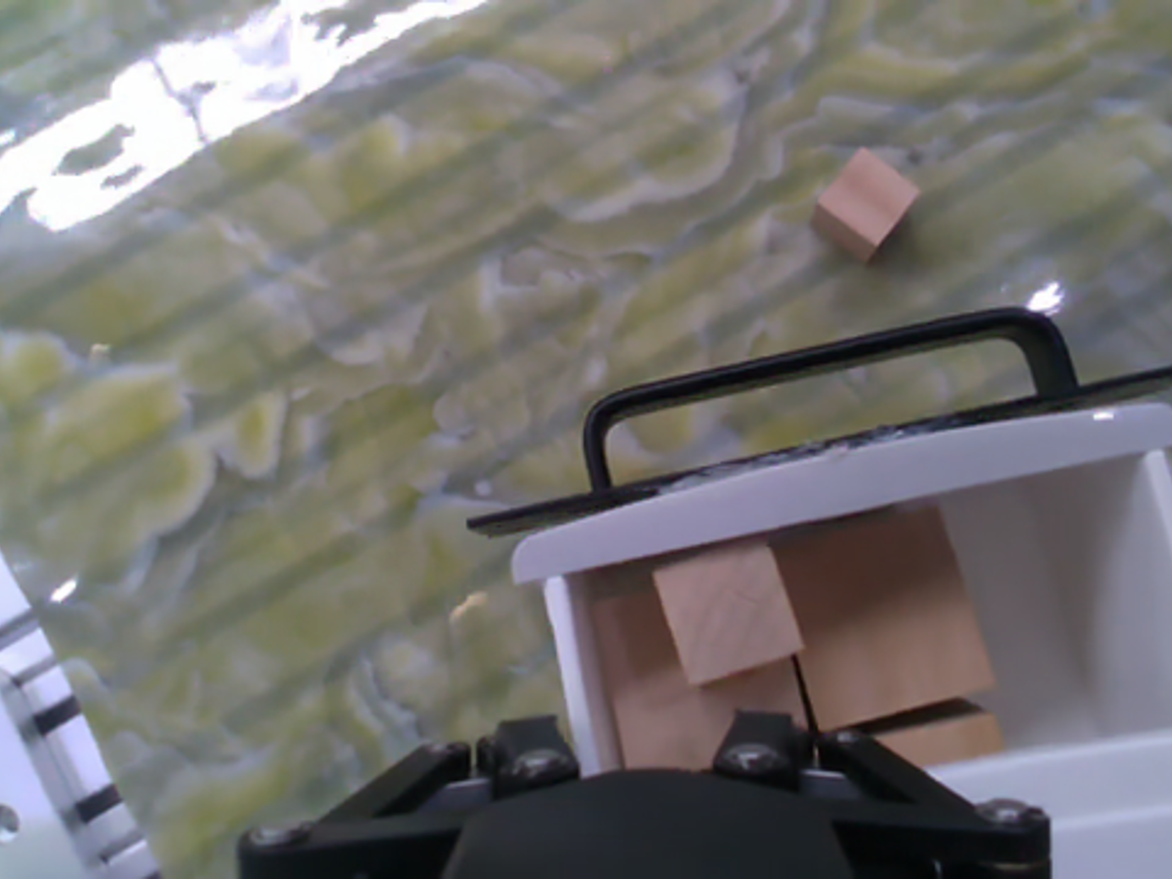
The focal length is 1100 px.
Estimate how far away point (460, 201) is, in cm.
47.7
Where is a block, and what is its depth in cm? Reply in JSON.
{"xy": [719, 587], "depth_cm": 29.8}
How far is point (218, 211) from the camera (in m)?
0.48
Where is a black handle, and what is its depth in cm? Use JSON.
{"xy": [1012, 325], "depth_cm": 33.2}
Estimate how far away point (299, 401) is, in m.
0.47
